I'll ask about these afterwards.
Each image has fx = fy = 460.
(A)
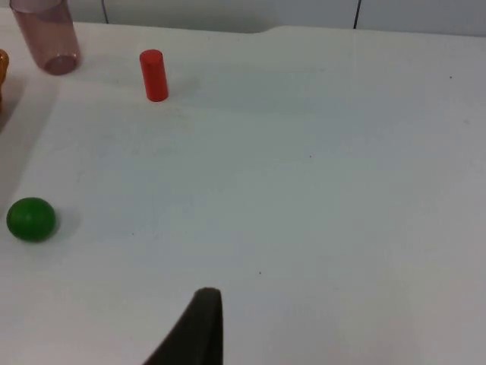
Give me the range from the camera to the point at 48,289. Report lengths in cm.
43.8 cm

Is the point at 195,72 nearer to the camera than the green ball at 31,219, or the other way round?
the green ball at 31,219

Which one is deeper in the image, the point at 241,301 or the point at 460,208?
the point at 460,208

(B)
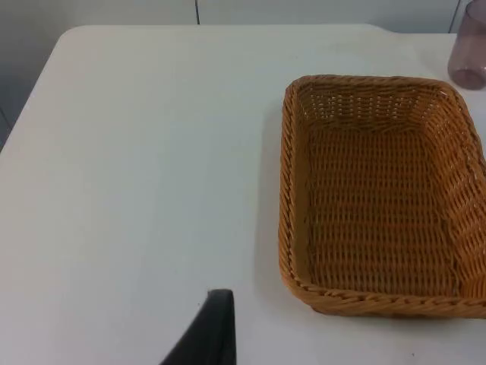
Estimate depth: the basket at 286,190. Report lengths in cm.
47.0 cm

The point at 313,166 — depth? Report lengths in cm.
54.7 cm

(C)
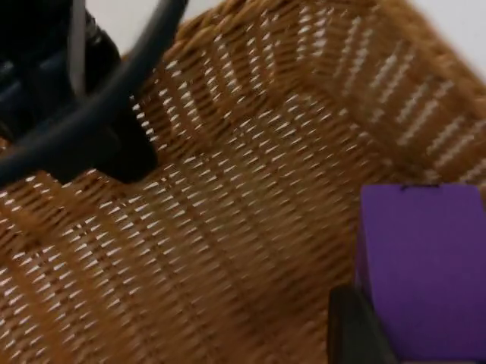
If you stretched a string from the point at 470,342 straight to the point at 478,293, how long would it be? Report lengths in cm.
1.1 cm

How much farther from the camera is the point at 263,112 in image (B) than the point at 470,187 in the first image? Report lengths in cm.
10.6 cm

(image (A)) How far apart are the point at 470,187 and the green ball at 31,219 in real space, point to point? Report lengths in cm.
46.3 cm

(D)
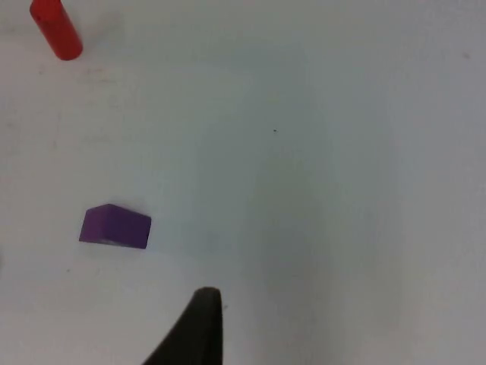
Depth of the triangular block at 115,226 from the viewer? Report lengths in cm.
38.2 cm

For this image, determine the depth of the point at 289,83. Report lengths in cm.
46.2 cm

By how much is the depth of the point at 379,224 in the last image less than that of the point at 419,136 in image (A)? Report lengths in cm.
16.3 cm

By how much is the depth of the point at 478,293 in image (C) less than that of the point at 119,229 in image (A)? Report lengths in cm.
37.7 cm

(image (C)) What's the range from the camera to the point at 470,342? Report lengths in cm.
10.1 cm

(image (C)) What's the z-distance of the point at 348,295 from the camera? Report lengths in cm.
10.8 cm

